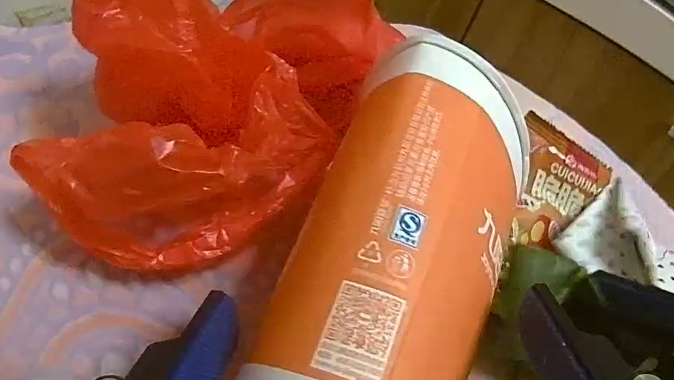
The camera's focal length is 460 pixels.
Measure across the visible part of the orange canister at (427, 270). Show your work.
Real span ≈ 5.1 cm
Edges: (307, 220), (493, 298)
Span in pixels = √((493 - 307)² + (298 - 220)²) = 202 px
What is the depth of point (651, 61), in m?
0.366
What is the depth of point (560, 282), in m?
0.149
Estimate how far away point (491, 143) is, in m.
0.126
